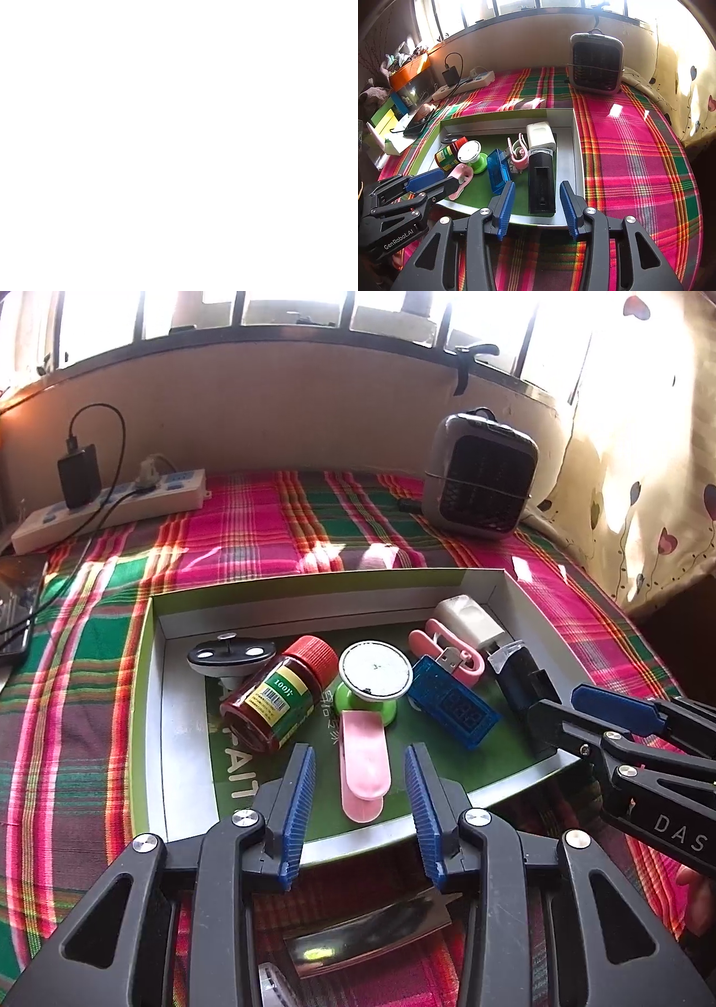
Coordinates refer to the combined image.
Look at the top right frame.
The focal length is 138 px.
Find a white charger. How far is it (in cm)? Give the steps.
Position in the image: (540, 135)
Edge pixels: (528, 140), (553, 135)
Size in pixels = √((553 - 528)² + (140 - 135)²) = 25 px
Actual size ≈ 3.2 cm
Distance = focal length × actual size / size in pixels = 138 × 3.2 / 25 = 17.7 cm
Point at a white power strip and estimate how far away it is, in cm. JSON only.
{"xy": [462, 86], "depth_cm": 36.1}
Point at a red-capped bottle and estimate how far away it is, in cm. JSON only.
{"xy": [449, 152], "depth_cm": 16.5}
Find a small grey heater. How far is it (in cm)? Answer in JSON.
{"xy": [596, 65], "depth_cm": 21.2}
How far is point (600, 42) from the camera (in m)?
0.175
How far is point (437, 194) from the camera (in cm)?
10.2
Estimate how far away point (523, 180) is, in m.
0.160
